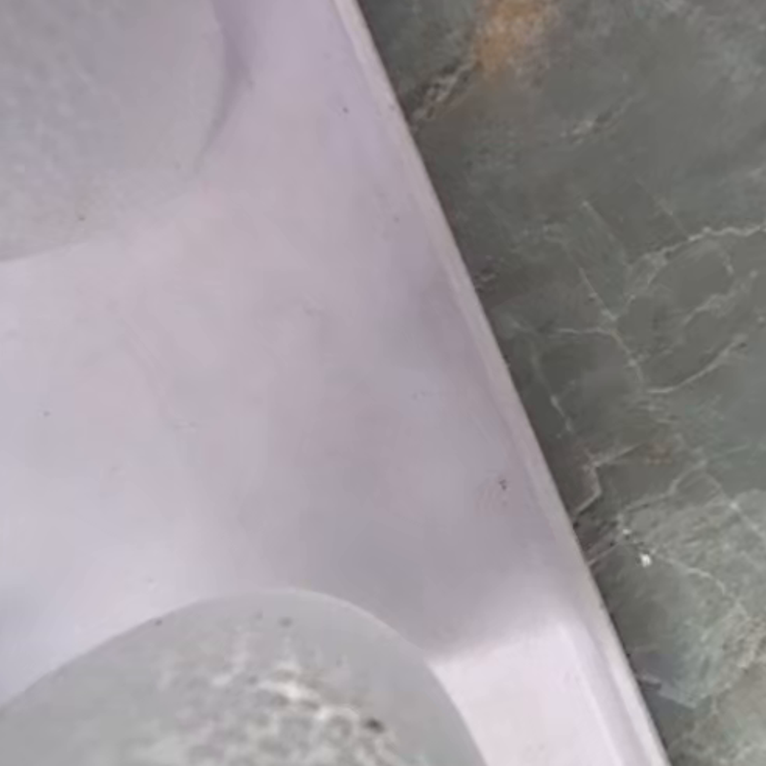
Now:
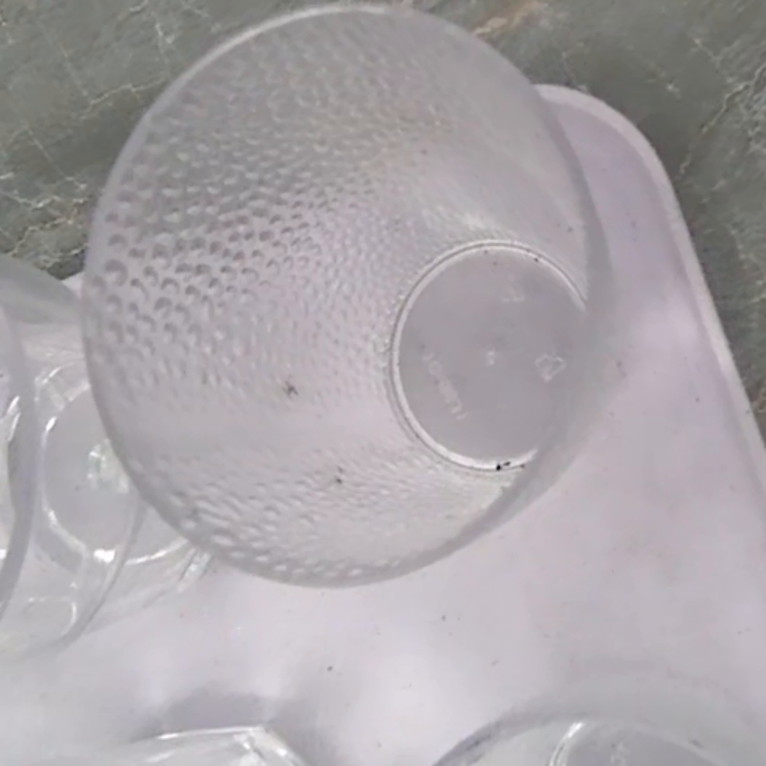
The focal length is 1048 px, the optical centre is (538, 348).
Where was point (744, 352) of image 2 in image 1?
[403, 45]
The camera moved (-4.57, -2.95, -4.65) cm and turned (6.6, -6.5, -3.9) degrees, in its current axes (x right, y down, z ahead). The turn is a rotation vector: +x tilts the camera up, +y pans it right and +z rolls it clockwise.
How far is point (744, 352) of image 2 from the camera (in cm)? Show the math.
Match in image 1: (403, 45)
Lens distortion: small, but non-square pixels can throw off triangulation
Depth ≈ 23.3 cm
